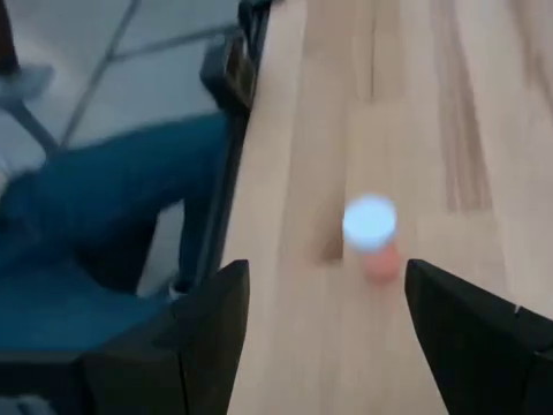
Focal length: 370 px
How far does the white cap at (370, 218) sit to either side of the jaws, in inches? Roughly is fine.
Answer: Should be 1 in right.
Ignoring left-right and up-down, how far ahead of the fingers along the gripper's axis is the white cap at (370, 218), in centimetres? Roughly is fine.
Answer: Something like 7 cm.
